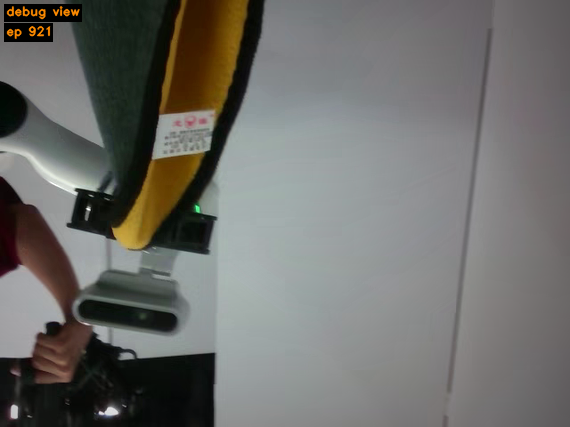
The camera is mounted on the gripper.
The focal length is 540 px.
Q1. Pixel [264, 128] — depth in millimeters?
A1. The camera depth at pixel [264, 128] is 832 millimetres.

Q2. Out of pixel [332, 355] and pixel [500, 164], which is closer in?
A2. Comparing pixel [332, 355] and pixel [500, 164], the smaller distance from the camera belongs to pixel [500, 164].

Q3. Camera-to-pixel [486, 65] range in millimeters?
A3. The distance from the camera to pixel [486, 65] is 813 millimetres.

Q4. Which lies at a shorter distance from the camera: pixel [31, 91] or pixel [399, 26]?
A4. Of pixel [31, 91] and pixel [399, 26], the shallower in depth is pixel [399, 26].

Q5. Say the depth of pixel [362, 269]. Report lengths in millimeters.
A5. The camera sees pixel [362, 269] at a depth of 889 millimetres.

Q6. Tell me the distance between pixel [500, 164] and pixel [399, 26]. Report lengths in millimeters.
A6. A string stretched from pixel [500, 164] to pixel [399, 26] would measure 249 millimetres.

